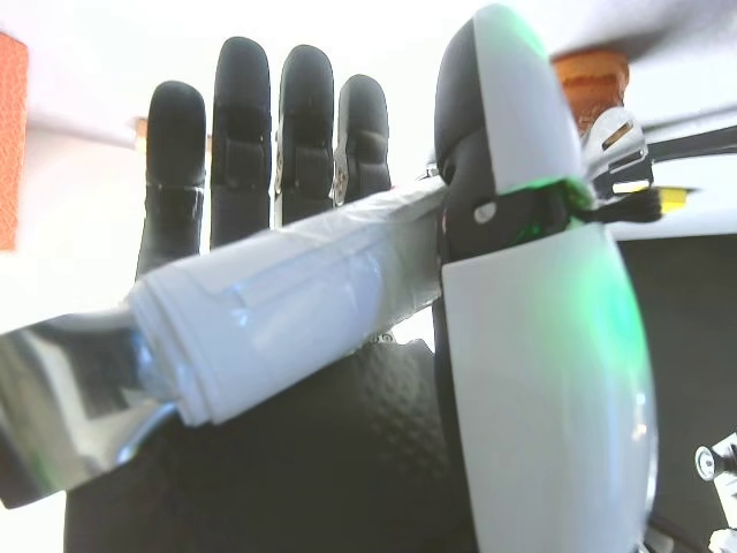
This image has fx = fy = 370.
How far is the spot at pixel (63,260) from where the picture was taken? Answer in a sentence.
As far as I can tell, the spot at pixel (63,260) is 28.8 cm from the camera.
Tell me how far into the scene the spot at pixel (86,157) sits, measured from the camera. Answer in a sentence.
The spot at pixel (86,157) is at a depth of 28.8 cm.
Quick check: how far is the spot at pixel (118,33) from the spot at pixel (696,52)? Answer in a sentence.
The segment joining the spot at pixel (118,33) and the spot at pixel (696,52) has a length of 26.4 cm.
How far is the spot at pixel (118,33) from me, looking through this camera? Answer in a sentence.
The z-distance from the camera to the spot at pixel (118,33) is 16.2 cm.
More than 9.8 cm between the camera and the spot at pixel (647,44)?
yes
What's the camera depth reading for the spot at pixel (696,52)? Answer in a sentence.
The range from the camera to the spot at pixel (696,52) is 15.1 cm.
